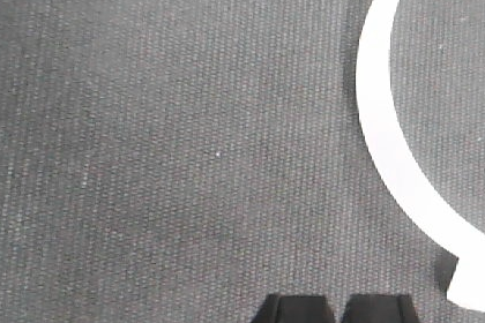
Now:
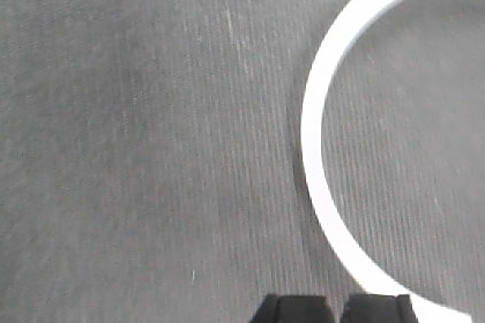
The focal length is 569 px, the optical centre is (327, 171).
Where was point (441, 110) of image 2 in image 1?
out of view
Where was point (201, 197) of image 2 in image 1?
[245, 75]
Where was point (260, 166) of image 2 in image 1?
[312, 58]
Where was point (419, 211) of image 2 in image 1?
[461, 141]
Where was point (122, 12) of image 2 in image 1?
out of view
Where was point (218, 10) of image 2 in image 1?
out of view
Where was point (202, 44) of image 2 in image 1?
out of view
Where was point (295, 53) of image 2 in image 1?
out of view
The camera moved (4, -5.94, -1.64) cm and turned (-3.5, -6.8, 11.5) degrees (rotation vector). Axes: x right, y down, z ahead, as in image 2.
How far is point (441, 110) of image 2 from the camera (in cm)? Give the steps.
Match in image 1: out of view, so can't triangulate
Depth by eye ≈ 25.4 cm
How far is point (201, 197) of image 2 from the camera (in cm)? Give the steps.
Match in image 1: (245, 75)
Lens distortion: small
With the camera's turn undone = (245, 75) rotated by (3.5, 6.8, -11.5) degrees = (291, 52)
Shift in y = 52 - 197 = -145 px
Pixels from centre = 52 - 171 = -119 px
Depth = (focal length · move down - pixels from centre · move ahead) / shift = (569 · (-5.94) - (-119) · (-1.64)) / (-145) = (-3379.86 - 195.16) / (-145) = -3575.02 / (-145) = 24.7 cm
